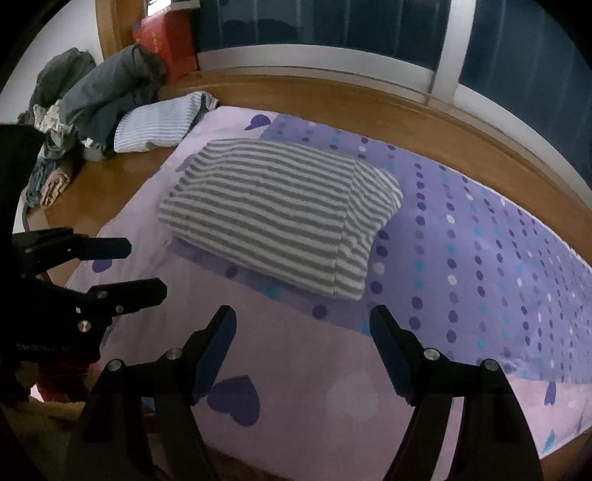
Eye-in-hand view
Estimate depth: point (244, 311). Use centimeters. 17.7 centimeters
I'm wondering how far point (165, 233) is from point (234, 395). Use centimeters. 17.8 centimeters
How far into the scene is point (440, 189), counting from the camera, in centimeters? 25.4 centimeters
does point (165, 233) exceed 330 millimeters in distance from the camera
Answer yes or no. no
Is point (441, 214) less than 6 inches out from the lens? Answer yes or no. no
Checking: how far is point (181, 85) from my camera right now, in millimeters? 331 millimeters
